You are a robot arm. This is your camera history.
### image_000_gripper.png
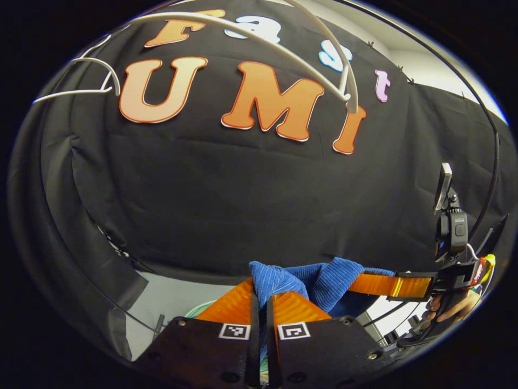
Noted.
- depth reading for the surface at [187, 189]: 22.7 inches
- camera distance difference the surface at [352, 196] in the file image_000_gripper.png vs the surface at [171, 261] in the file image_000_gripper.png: 4.7 inches
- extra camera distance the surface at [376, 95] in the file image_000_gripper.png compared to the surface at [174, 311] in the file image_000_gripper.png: 3.3 inches
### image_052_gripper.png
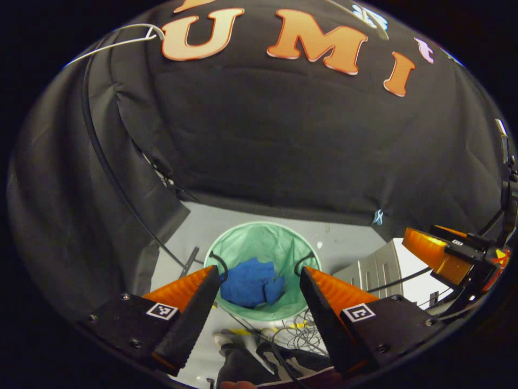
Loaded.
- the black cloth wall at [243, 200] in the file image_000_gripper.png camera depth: 24.3 inches
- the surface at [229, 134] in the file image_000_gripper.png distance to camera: 22.2 inches
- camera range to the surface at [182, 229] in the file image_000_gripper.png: 23.6 inches
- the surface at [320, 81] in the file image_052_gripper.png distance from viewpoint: 15.1 inches
